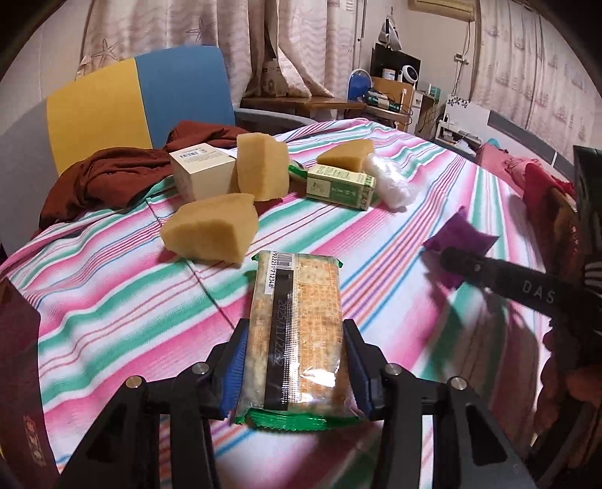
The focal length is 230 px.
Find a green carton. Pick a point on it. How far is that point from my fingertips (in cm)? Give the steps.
Where the fingertips would meet: pixel (295, 322), depth ≈ 13.1 cm
Green carton: pixel (338, 186), depth ≈ 22.8 cm
Ahead = object depth - fingertip depth = 22.8 - 13.1 = 9.7 cm
Right of the fingertips ≈ 4.5 cm
Down from the fingertips ≈ -11.4 cm
Distance = √(ahead² + right² + down²) = √(9.7² + 4.5² + (-11.4)²) = 15.6 cm
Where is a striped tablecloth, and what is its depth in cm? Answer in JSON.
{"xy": [112, 301], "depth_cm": 13.3}
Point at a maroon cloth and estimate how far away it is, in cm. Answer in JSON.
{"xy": [109, 176], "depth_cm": 20.6}
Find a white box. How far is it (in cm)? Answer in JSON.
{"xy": [201, 171], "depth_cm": 18.2}
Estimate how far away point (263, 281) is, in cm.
12.5
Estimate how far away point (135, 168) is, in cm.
23.9
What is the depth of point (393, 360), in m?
0.117
